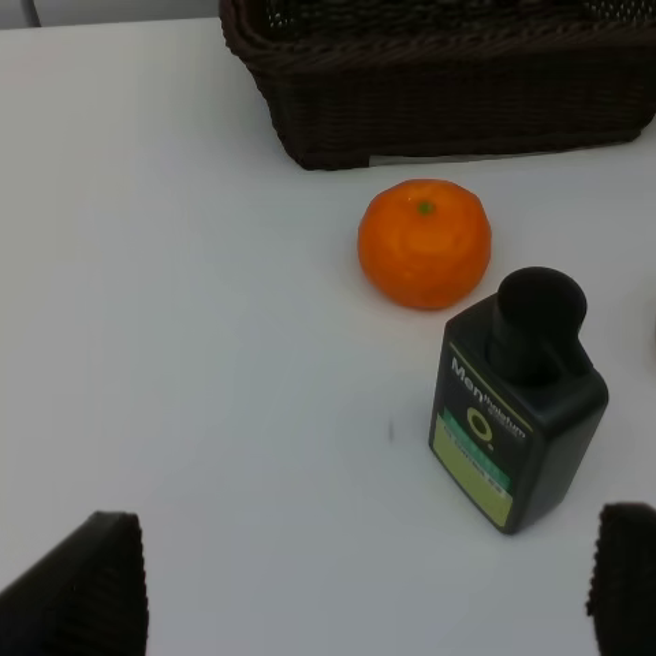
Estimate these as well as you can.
Can the hand, opened 10cm, get around the mandarin? True or false? true
Report the depth value at the black pump bottle. Give it in centimeters. Looks like 31.8cm.
